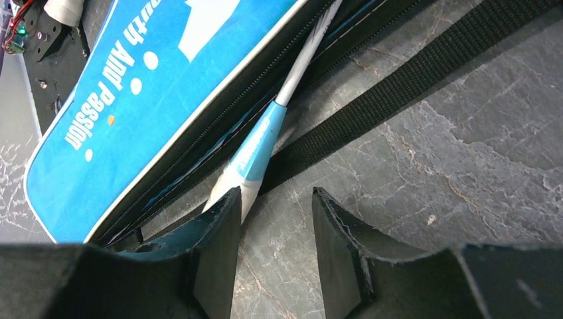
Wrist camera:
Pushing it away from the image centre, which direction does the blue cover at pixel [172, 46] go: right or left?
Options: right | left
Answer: left
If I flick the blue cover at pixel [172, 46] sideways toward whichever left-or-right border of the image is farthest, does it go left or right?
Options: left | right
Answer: right
